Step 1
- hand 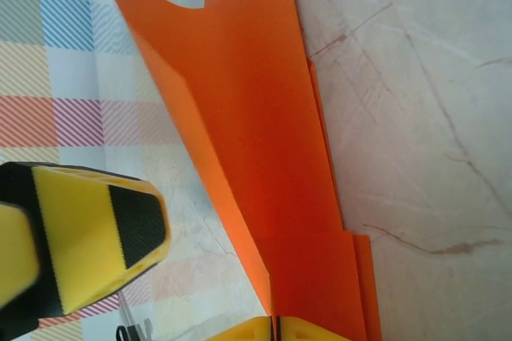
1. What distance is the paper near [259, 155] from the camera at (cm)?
9.0 cm
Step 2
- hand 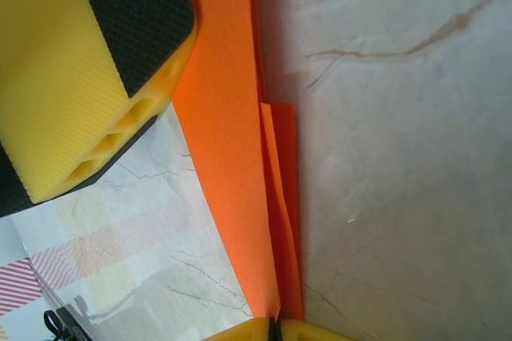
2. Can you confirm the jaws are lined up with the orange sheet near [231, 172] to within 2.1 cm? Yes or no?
no
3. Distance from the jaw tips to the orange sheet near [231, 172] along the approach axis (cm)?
0.9 cm
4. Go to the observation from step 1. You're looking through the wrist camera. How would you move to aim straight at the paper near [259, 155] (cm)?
0.5 cm left; 4.5 cm up
